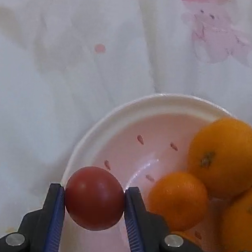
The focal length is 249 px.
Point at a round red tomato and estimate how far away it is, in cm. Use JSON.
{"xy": [94, 203], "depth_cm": 10.9}
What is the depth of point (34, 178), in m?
0.172
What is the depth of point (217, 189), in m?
0.160
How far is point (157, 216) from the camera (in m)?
0.094
